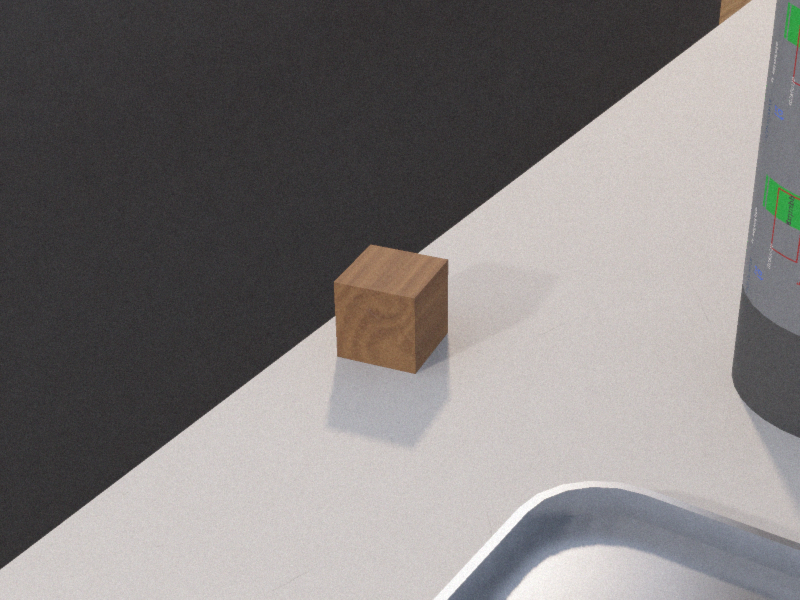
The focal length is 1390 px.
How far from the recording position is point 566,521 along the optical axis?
1.468 feet

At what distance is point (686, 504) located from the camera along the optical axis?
17.21 inches

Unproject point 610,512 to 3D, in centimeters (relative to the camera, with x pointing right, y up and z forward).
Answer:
(6.8, -6.9, 45.0)

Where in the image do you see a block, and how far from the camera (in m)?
(391,308), 0.521 m

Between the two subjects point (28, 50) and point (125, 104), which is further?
point (125, 104)

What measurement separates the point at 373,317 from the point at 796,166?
6.52 inches

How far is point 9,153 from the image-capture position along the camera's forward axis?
2.309ft

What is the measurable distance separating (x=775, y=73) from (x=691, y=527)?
0.495 ft

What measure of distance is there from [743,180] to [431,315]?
0.726ft

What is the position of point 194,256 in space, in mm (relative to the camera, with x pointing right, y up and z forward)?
(-127, 27, 856)

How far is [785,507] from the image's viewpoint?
0.46 meters

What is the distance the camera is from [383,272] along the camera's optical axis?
53.2 cm

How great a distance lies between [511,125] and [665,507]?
77.7 cm

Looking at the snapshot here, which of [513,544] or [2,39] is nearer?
[513,544]

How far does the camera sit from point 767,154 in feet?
1.54

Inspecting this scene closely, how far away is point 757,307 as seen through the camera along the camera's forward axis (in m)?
0.49

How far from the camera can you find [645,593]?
417 mm

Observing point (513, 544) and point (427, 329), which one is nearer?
point (513, 544)
